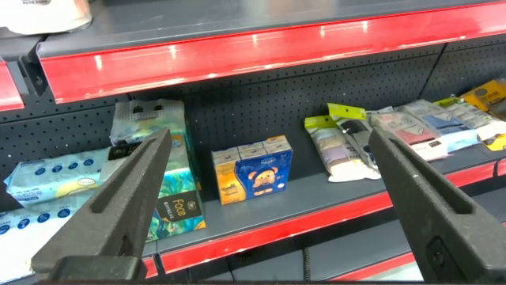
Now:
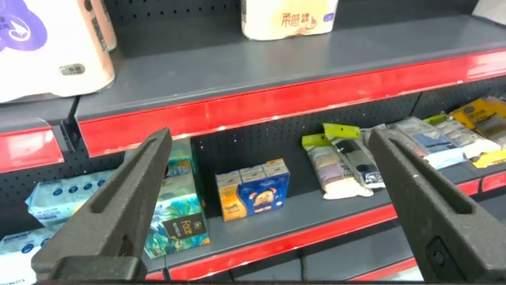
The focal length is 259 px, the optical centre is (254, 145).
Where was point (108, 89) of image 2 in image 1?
[82, 30]
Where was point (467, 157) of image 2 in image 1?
[481, 139]
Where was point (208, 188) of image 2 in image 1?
[204, 169]
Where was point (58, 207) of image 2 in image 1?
[40, 187]
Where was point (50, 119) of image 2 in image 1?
[7, 55]
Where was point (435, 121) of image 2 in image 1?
[445, 104]
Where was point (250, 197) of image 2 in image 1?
[249, 177]
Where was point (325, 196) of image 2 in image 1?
[330, 179]
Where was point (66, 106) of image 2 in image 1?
[29, 45]
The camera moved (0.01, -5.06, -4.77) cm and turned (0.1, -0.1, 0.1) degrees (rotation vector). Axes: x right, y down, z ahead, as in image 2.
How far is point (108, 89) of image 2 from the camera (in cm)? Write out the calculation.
Same point in image 1: (82, 30)
Lens distortion: small
Corrected for the turn = (82, 30) rotated by (-0.1, 0.1, -0.1) degrees = (83, 31)
Disparity in y = 31 − 89 = -58 px
Pixels from centre = 31 − 145 = -114 px
Depth = (focal length × move down − pixels from centre × move ahead) / disparity = (259 × (-5.06) − (-114) × (-4.77)) / (-58) = (-1310.54 − 543.78) / (-58) = -1854.32 / (-58) = 32.0 cm
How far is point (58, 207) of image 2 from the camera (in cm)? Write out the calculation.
Same point in image 1: (40, 187)
Lens distortion: small
Corrected for the turn = (40, 187) rotated by (-0.1, 0.1, -0.1) degrees = (41, 188)
Disparity in y = 188 − 207 = -19 px
Pixels from centre = 188 − 145 = 43 px
Depth = (focal length × move down − pixels from centre × move ahead) / disparity = (259 × (-5.06) − 43 × (-4.77)) / (-19) = (-1310.54 − (-205.11)) / (-19) = -1105.43 / (-19) = 58.2 cm
